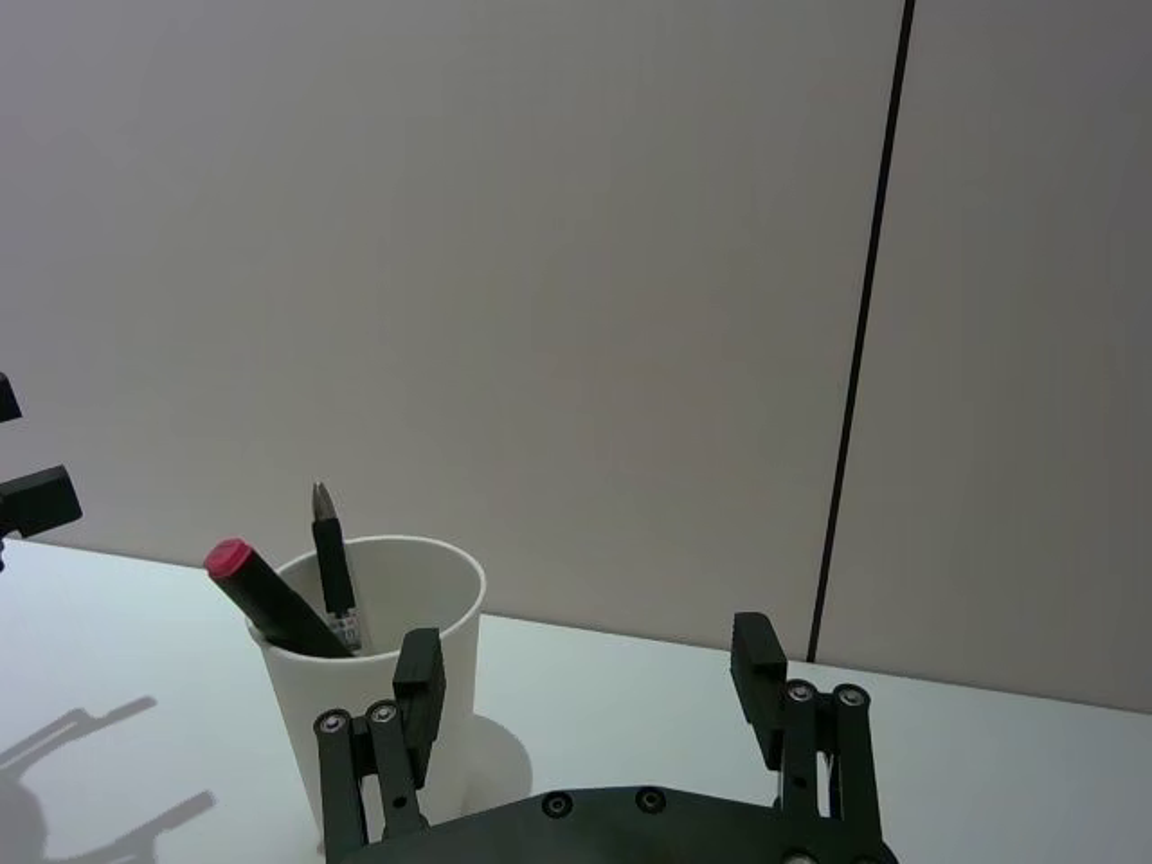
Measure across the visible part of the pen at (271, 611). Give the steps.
Physical size ≈ 1.7 cm
Edges: (255, 627), (294, 590)
Size in the image = √((294 - 255)² + (627 - 590)²) = 54 px
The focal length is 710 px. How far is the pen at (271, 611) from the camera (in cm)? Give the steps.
Depth = focal length × physical size / size in the image = 710 × 1.7 / 54 = 22.4 cm
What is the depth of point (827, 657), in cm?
41.0
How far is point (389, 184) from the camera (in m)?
0.372
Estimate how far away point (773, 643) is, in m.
0.150
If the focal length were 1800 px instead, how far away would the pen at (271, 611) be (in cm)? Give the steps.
Depth = focal length × physical size / size in the image = 1800 × 1.7 / 54 = 56.7 cm
